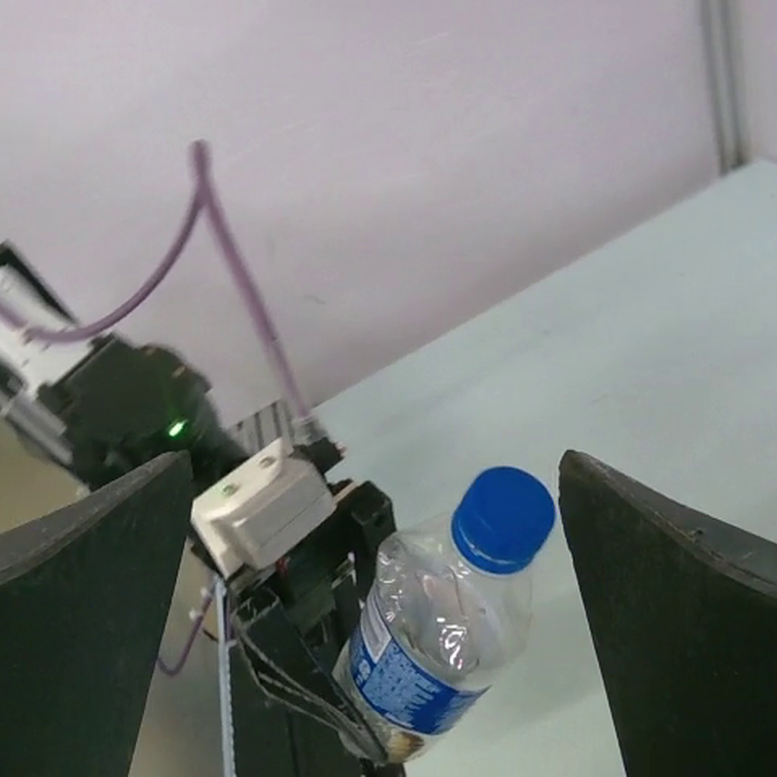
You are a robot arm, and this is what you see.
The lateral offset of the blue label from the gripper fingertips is 0.010 m right.
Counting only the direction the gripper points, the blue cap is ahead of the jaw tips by 0.015 m.
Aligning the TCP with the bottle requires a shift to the right.
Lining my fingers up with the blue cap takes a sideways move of 0.041 m right.
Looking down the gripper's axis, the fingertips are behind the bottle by 0.005 m.
